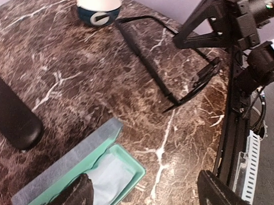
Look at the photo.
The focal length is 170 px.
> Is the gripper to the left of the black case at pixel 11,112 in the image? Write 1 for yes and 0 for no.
0
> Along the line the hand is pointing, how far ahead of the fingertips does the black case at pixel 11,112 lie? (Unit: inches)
4.3
